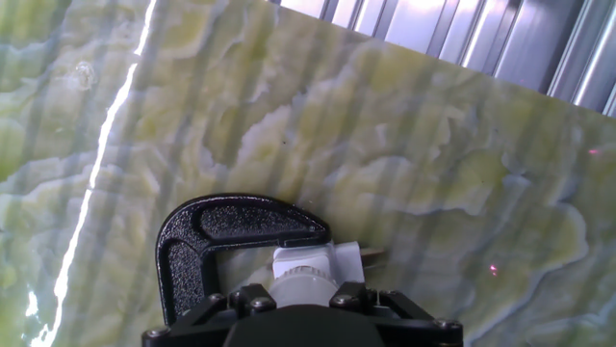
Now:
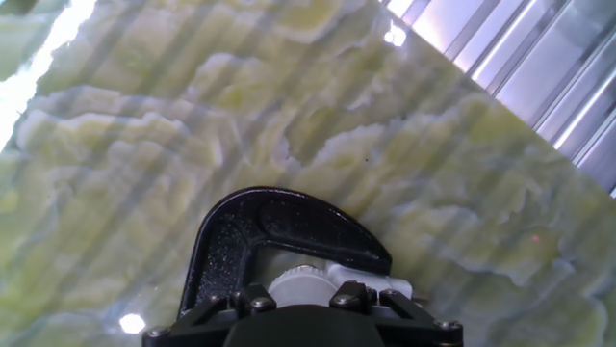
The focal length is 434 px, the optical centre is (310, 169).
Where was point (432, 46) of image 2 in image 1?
[306, 15]
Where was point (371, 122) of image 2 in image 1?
[276, 107]
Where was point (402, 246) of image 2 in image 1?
[346, 212]
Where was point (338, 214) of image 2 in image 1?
[271, 202]
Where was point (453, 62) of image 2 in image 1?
[332, 22]
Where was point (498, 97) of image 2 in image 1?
[387, 39]
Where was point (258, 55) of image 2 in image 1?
[155, 83]
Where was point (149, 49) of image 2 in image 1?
[67, 112]
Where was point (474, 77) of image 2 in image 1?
[356, 28]
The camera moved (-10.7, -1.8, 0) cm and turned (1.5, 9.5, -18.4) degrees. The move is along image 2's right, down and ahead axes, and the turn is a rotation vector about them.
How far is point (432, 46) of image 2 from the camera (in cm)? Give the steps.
Same point in image 1: (306, 15)
Lens distortion: small
With the camera's turn undone = (306, 15) rotated by (-1.5, -9.5, 18.4) degrees = (282, 22)
Shift in x = 282 - 432 = -150 px
Pixels from centre = 282 - 310 = -28 px
Depth = (focal length · move right - pixels from centre · move ahead) / shift = (434 · (-10.7) - (-28) · 0) / (-150) = (-4643.8 - 0) / (-150) = -4643.8 / (-150) = 31.0 cm
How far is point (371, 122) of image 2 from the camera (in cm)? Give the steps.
Same point in image 1: (276, 107)
Lens distortion: small
With the camera's turn undone = (276, 107) rotated by (-1.5, -9.5, 18.4) degrees = (224, 98)
Shift in x = 224 - 371 = -147 px
Pixels from centre = 224 - 310 = -86 px
Depth = (focal length · move right - pixels from centre · move ahead) / shift = (434 · (-10.7) - (-86) · 0) / (-147) = (-4643.8 - 0) / (-147) = -4643.8 / (-147) = 31.6 cm
